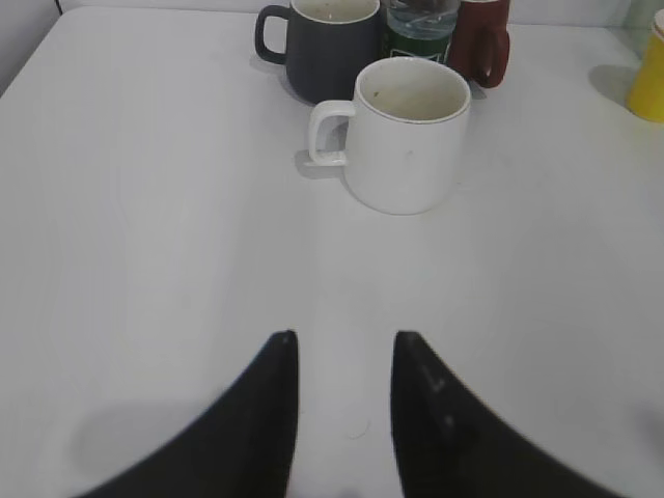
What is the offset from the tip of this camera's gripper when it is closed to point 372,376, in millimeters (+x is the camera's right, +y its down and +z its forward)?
(21, 51, 185)

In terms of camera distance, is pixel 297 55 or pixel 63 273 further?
pixel 297 55

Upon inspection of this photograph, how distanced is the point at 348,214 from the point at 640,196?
23.9 cm

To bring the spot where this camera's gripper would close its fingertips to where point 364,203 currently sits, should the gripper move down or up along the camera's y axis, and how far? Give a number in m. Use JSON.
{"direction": "up", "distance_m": 0.056}

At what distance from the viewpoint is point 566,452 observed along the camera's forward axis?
0.919ft

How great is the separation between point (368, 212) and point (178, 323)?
162mm

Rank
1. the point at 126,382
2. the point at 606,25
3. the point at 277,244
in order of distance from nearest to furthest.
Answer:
the point at 126,382 → the point at 277,244 → the point at 606,25

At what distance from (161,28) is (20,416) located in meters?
0.433

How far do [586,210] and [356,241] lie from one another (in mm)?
187

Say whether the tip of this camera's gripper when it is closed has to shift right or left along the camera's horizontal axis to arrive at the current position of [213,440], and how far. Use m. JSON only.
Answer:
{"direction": "left", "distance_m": 0.020}

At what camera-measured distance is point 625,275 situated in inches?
14.29

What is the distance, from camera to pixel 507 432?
0.256 ft

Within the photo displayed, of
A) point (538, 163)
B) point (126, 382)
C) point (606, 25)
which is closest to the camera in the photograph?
point (126, 382)

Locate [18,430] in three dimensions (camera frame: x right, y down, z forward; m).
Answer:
(-0.169, 0.107, 0.276)

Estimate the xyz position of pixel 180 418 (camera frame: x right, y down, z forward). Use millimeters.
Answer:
(-84, 104, 284)

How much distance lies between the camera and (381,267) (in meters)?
0.360

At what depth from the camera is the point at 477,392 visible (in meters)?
0.301

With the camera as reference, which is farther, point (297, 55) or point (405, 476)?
point (297, 55)

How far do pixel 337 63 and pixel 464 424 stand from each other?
40.7 cm

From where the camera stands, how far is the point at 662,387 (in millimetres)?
307

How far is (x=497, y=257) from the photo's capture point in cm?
36.9

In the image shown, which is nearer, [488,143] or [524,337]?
[524,337]

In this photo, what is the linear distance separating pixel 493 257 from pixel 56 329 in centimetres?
29.3

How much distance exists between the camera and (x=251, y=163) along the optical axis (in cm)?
42.7

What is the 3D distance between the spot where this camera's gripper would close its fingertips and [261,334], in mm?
208

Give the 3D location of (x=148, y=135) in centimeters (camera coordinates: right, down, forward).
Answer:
(-15.9, -8.3, 44.5)

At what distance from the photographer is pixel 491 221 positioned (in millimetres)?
393
